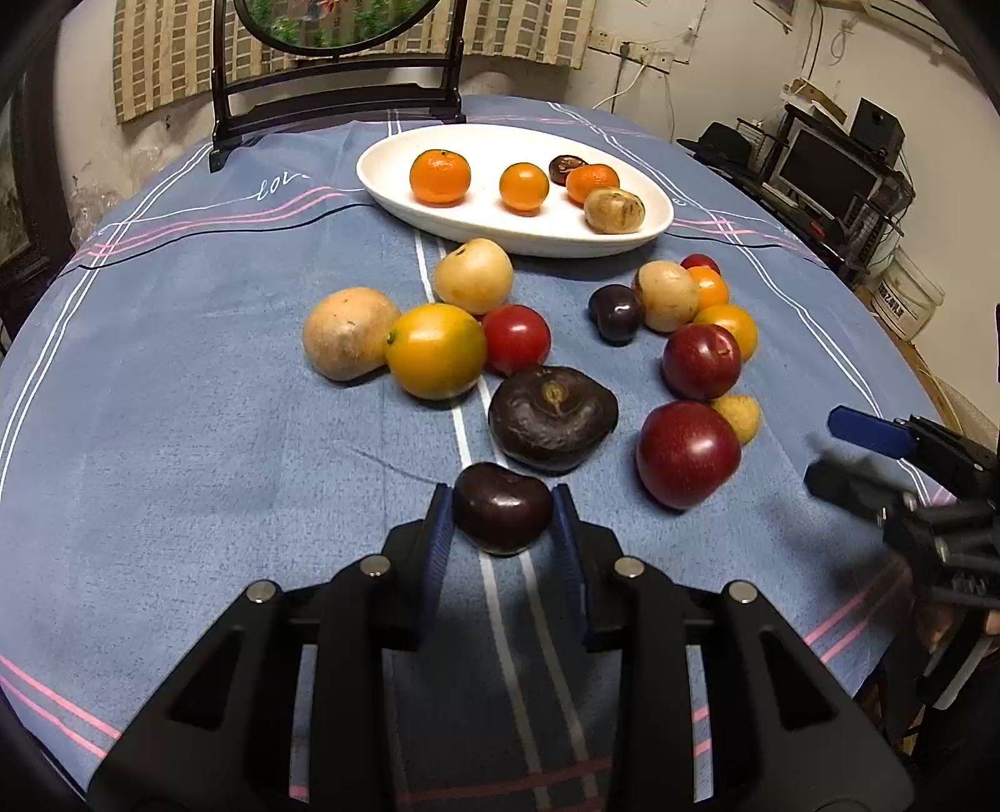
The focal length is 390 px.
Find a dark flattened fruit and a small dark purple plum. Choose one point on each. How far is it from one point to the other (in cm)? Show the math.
Dark flattened fruit: pixel (552, 419), depth ~ 13.4 cm
Small dark purple plum: pixel (502, 516), depth ~ 10.8 cm
Gap across the image ~ 3.2 cm
Depth gap = 13.4 - 10.8 = 2.6 cm
Straight-line distance = sqrt(gap across the image**2 + depth gap**2) = sqrt(3.2**2 + 2.6**2) = 4.1 cm
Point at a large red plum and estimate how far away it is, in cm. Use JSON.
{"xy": [688, 455], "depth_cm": 12.0}
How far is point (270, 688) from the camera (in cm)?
4.3
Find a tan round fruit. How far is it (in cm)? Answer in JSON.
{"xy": [349, 333], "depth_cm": 14.1}
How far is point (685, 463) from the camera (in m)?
0.12
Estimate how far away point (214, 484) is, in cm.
11.7
